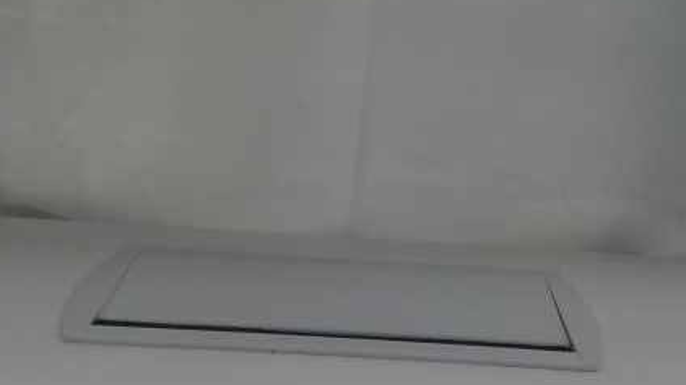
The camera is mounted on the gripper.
The depth of the spot at pixel [639, 46] is 50.3 centimetres.
Straight-line distance, the spot at pixel [221, 354] to the spot at pixel [641, 234]: 34.4 centimetres.
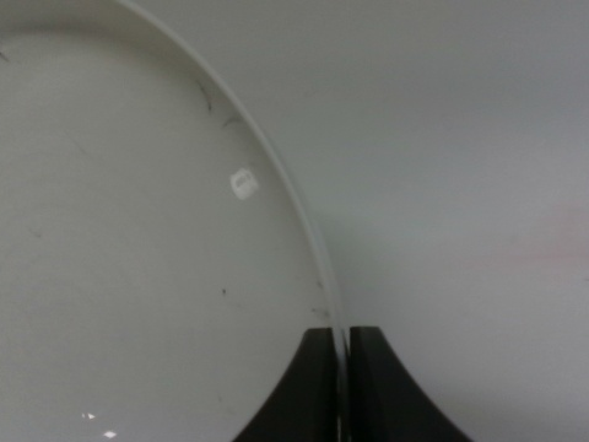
The depth of the spot at pixel [549, 157] is 23.8 centimetres.
Straight-line distance, the spot at pixel [477, 413] to the spot at pixel [203, 145]: 16.7 centimetres.
